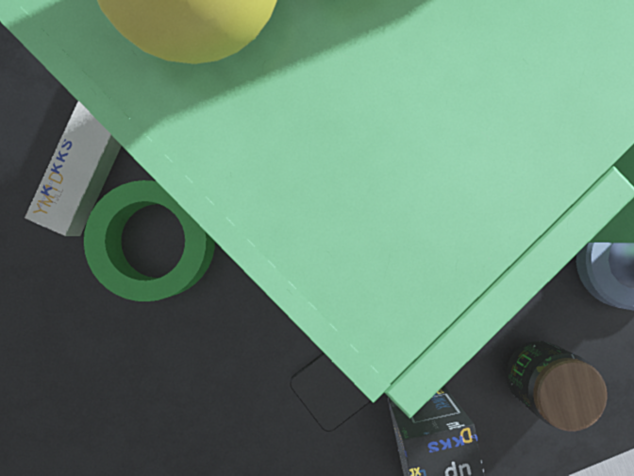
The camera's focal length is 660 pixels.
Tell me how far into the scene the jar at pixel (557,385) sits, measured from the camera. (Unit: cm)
57.8
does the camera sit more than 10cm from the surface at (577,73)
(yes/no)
yes
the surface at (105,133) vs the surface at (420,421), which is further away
surface at (105,133)
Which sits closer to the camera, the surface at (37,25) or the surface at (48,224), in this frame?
surface at (37,25)
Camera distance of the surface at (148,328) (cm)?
69.3
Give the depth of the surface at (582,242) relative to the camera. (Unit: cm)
25.0
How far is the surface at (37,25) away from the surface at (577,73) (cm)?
20.5
